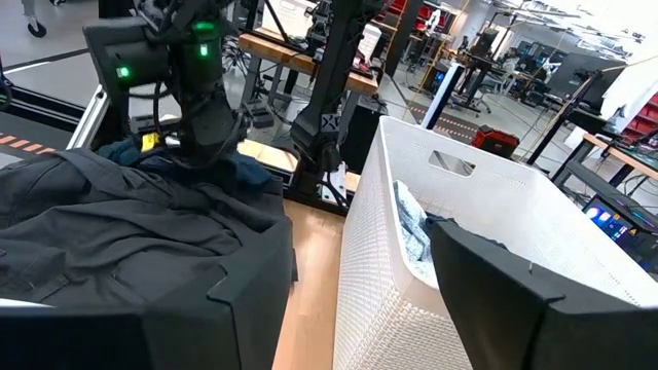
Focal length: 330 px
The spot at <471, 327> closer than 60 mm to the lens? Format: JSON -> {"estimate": false}
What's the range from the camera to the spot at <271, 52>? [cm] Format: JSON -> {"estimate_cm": 176.6}
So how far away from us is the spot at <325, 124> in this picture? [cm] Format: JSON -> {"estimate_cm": 56.3}
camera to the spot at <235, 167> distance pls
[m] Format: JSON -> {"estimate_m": 0.499}
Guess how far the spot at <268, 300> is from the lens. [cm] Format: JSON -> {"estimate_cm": 8.3}
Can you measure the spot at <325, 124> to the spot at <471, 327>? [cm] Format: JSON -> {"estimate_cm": 50.2}
